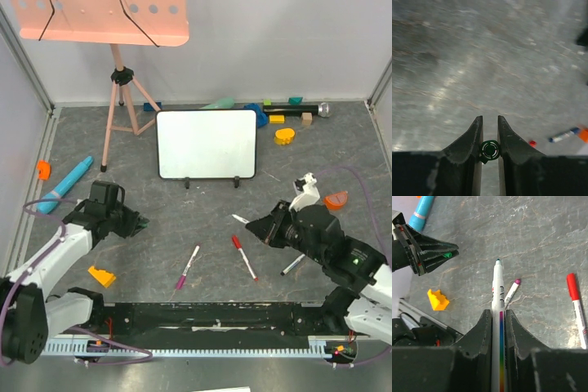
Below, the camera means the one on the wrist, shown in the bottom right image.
Euclidean the surface at <512, 339>–the white marker at <497, 286> - 0.075 m.
camera-nearest of the surface at <403, 255> and the white marker at <497, 286> - The white marker at <497, 286>.
measured depth of the surface at <504, 367> - 0.096 m.
the surface at <512, 339> observed depth - 0.088 m.
distance camera to the surface at <516, 208> - 0.372 m.
extra depth of the surface at <420, 285> over the surface at <539, 325> - 0.338 m.
